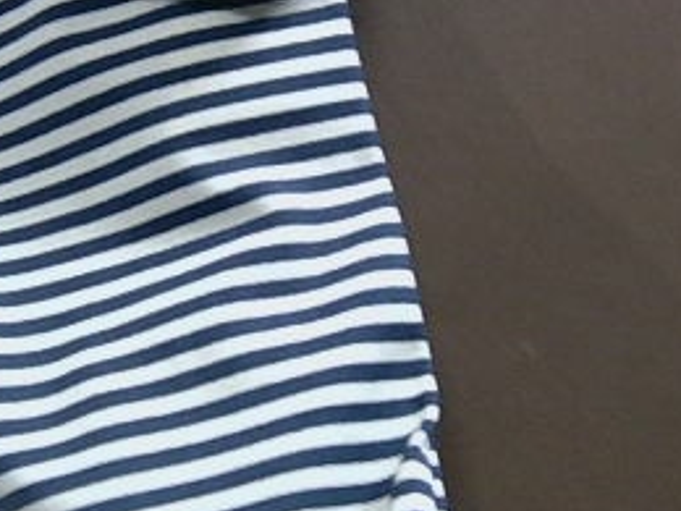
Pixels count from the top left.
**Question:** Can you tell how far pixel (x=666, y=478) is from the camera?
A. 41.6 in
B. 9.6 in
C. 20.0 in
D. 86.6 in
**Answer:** B

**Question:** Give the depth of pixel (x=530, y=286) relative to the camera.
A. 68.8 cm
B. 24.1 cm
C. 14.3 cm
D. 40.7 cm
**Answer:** B

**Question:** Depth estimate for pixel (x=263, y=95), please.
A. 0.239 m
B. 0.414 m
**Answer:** A

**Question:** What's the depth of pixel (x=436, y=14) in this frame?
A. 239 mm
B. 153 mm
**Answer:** A

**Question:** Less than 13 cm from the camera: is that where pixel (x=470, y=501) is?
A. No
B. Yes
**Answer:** A

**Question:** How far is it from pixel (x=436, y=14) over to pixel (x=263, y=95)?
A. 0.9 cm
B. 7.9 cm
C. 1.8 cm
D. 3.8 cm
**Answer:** D

